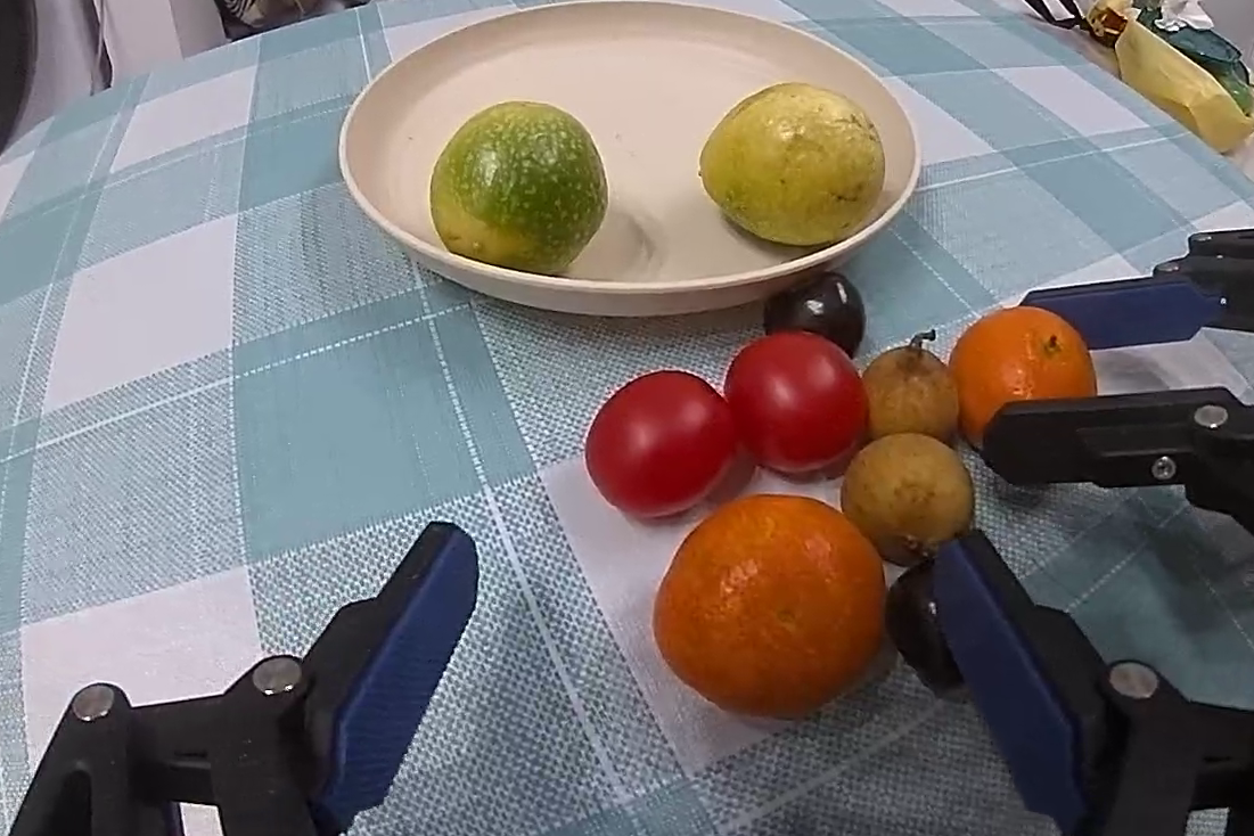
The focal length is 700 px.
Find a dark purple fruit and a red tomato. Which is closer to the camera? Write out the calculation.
Dark purple fruit: pixel (825, 306), depth ≈ 17.1 cm
Red tomato: pixel (661, 445), depth ≈ 13.8 cm
Depths: 13.8 < 17.1
Answer: red tomato
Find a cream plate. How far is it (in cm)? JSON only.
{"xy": [648, 75], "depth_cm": 28.4}
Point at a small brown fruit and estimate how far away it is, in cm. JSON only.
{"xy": [907, 384], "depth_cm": 15.6}
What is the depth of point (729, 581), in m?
0.11
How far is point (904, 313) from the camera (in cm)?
20.4
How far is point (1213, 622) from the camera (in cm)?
13.7
